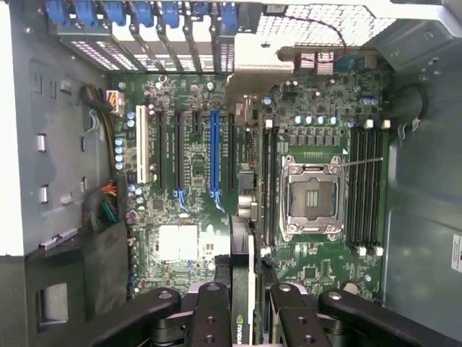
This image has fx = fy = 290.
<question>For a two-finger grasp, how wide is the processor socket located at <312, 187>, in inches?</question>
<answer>2.9 inches</answer>
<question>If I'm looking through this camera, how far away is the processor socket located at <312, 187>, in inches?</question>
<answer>13.2 inches</answer>
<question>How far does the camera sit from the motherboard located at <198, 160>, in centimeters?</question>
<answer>33.0 centimeters</answer>
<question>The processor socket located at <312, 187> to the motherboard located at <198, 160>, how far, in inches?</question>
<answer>5.4 inches</answer>
